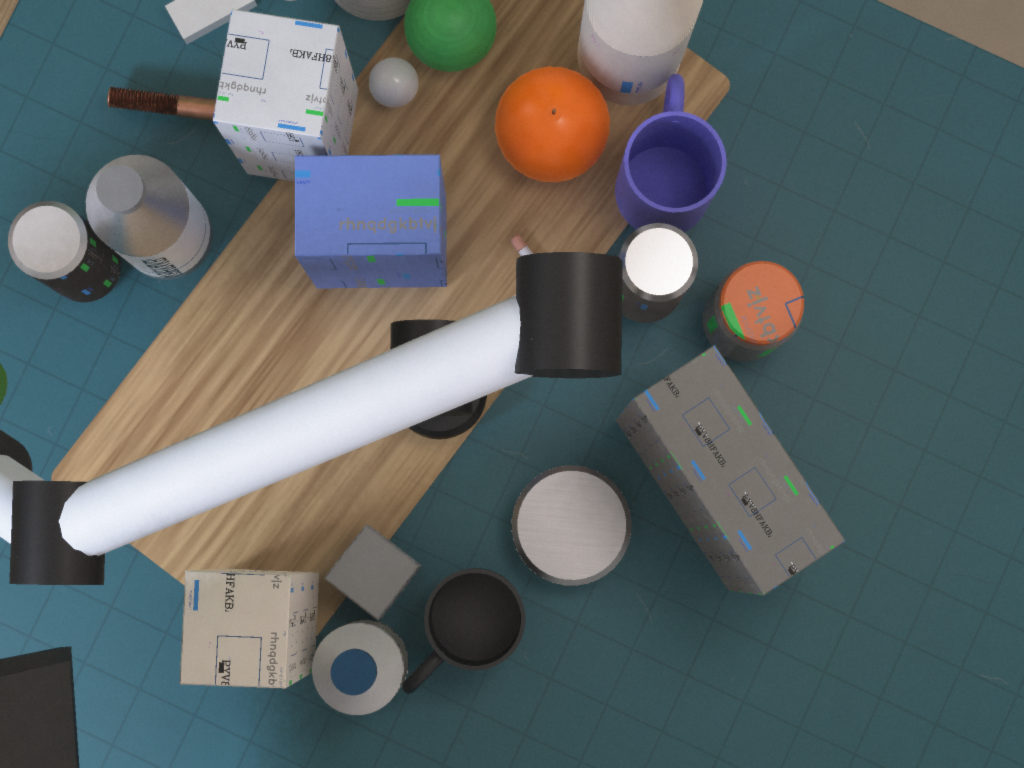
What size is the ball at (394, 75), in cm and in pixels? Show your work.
Physical span ≈ 3.5 cm
Endpoints: (394, 58), (394, 107)
Apparent span = 107 - 58 = 49 px
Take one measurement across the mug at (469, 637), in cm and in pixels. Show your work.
Physical span ≈ 6.6 cm
Endpoints: (424, 624), (513, 651)
Apparent span = √((513 - 424)² + (651 - 624)²) = 93 px
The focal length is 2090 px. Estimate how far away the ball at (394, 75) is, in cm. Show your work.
Depth = focal length · physical span / apparent span = 2090 · 3.5 / 49 = 149.3 cm
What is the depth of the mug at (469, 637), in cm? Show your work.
Depth = focal length · physical span / apparent span = 2090 · 6.6 / 93 = 148.3 cm
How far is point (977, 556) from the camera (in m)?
1.51
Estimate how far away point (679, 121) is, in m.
1.44
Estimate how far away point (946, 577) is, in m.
1.51
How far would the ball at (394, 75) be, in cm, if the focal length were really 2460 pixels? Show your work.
Depth = focal length · physical span / apparent span = 2460 · 3.5 / 49 = 175.7 cm
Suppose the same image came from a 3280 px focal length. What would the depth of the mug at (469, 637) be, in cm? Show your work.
Depth = focal length · physical span / apparent span = 3280 · 6.6 / 93 = 232.8 cm
